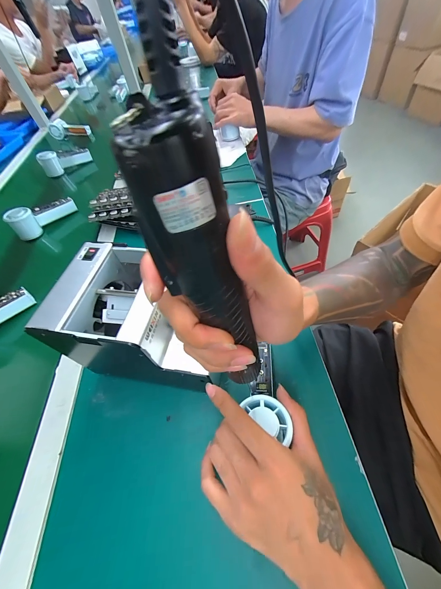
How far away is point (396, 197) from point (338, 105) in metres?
2.024

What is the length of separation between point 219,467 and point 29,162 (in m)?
1.180

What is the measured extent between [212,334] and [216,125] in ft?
2.459

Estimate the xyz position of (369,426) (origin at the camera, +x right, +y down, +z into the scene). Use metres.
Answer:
(0.263, 0.232, 0.419)

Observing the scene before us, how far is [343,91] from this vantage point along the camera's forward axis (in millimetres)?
557

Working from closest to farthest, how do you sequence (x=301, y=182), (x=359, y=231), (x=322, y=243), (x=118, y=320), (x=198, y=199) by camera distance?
(x=198, y=199) → (x=118, y=320) → (x=301, y=182) → (x=322, y=243) → (x=359, y=231)

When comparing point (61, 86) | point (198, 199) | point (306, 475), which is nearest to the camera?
point (198, 199)

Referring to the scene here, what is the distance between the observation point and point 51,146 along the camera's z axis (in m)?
0.954

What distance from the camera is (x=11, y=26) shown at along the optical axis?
1.469 meters

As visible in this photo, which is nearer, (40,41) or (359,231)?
(40,41)

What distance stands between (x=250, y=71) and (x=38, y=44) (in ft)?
7.782

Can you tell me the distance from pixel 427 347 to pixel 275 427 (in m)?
0.218

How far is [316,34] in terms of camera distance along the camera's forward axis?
53.1 cm

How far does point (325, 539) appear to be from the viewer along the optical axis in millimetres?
182

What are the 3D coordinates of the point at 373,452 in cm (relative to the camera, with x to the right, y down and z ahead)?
(25.7, 26.5, 40.0)

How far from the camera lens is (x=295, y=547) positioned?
0.183m

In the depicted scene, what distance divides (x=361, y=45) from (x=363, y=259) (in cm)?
53.9

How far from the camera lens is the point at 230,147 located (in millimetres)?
708

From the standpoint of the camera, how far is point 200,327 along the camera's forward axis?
0.146 meters

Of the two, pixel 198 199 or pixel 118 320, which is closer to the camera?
pixel 198 199

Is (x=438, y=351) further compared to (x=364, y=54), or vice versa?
(x=364, y=54)

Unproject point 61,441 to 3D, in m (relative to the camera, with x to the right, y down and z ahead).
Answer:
(-0.203, 0.188, 0.304)

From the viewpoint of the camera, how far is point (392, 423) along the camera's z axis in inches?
17.26
